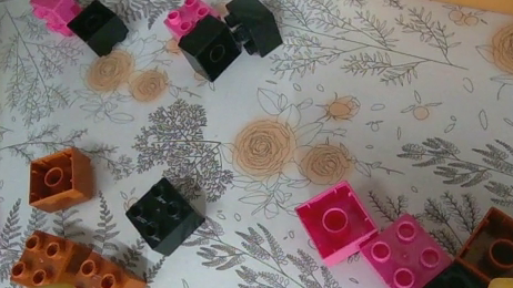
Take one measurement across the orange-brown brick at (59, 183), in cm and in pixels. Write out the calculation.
Physical span ≈ 3.5 cm
Opposite edges: (51, 156), (67, 206)
Span in the image = sqrt((67 - 51)^2 + (206 - 156)^2) = 52 px
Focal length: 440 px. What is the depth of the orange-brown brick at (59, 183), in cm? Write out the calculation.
Distance = focal length * physical span / span in the image = 440 * 3.5 / 52 = 29.6 cm
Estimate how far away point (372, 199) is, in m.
0.24
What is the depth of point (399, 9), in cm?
29.8
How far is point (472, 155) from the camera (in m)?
0.24
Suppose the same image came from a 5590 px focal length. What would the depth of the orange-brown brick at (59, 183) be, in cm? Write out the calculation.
Distance = focal length * physical span / span in the image = 5590 * 3.5 / 52 = 376.2 cm
